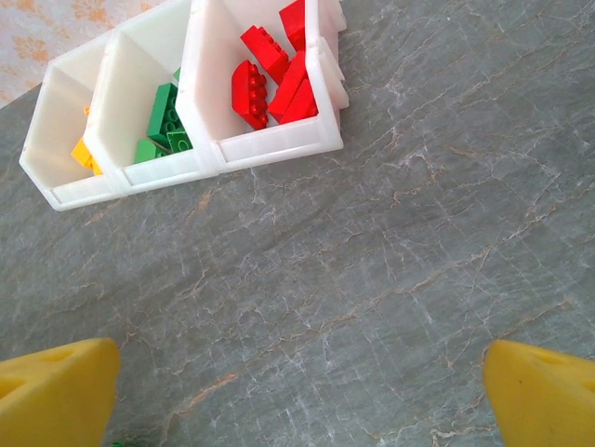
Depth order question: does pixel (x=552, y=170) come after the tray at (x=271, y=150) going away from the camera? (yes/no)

No

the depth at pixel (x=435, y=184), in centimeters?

26.9 centimeters

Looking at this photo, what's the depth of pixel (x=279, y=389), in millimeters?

275 millimeters

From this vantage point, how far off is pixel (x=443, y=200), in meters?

0.263 meters

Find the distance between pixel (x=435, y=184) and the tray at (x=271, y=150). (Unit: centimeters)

13.3 centimeters

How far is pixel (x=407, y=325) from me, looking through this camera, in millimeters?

249 millimeters

